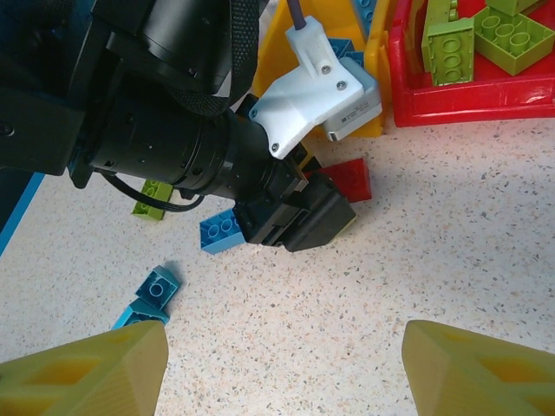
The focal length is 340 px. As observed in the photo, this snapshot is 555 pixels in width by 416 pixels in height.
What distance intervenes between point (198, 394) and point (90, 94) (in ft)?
0.852

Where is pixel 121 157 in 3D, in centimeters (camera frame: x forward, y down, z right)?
(16.8, -2.7, -7.8)

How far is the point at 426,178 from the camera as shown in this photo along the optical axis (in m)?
0.278

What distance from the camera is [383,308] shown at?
0.829ft

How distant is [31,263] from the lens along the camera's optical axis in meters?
0.526

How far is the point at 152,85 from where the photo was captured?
6.67 inches

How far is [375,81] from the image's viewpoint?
208 mm

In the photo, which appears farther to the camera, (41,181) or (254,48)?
(41,181)

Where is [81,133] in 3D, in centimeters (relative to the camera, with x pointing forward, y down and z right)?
(15.7, -3.6, -9.2)

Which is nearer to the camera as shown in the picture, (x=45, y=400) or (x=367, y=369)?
(x=45, y=400)

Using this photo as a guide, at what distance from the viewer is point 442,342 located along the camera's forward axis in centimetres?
7.5

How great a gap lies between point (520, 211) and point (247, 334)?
23.3cm

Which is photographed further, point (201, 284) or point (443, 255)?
point (201, 284)

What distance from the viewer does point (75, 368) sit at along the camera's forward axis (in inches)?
2.79

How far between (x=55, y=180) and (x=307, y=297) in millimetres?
542

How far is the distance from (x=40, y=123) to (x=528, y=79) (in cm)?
27.9

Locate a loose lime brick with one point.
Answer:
(153, 211)

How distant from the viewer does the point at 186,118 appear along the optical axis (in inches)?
7.16
